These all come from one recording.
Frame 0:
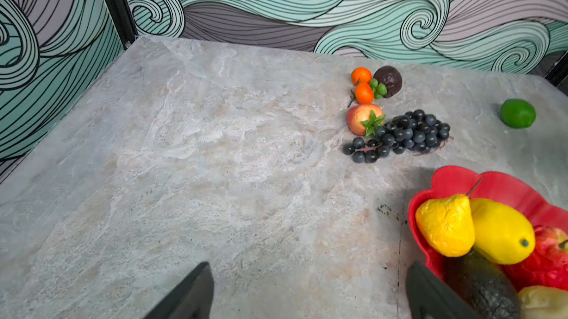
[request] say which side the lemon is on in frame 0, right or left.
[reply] Right
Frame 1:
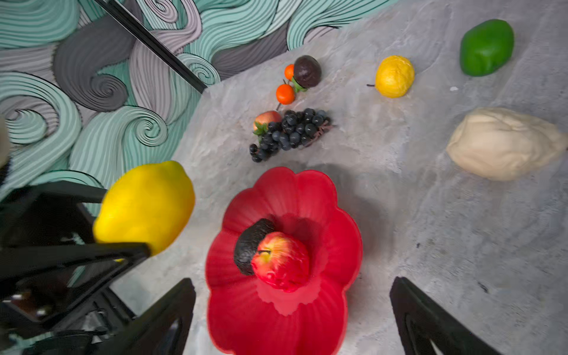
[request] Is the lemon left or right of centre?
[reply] Left
